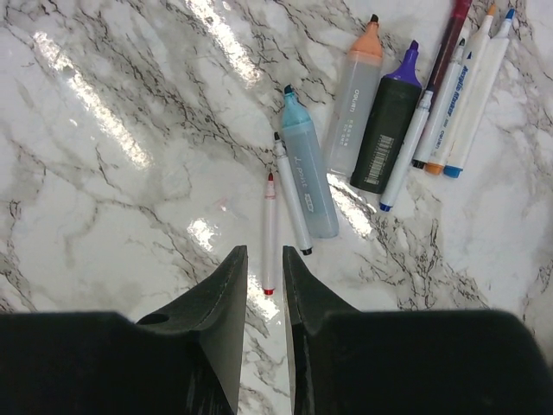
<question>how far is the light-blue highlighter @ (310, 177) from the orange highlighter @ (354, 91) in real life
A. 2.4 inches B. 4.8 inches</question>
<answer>A</answer>
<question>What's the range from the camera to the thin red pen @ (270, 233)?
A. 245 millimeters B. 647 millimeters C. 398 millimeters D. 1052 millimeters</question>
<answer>A</answer>
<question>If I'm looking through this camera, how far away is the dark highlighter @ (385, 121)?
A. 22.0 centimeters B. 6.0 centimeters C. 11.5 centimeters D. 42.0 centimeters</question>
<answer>A</answer>
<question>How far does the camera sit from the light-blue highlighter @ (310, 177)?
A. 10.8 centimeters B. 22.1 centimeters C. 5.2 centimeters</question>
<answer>B</answer>
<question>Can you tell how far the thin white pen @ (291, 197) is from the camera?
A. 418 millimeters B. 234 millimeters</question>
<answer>B</answer>
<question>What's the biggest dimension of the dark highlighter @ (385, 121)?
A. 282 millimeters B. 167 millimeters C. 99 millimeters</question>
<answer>C</answer>
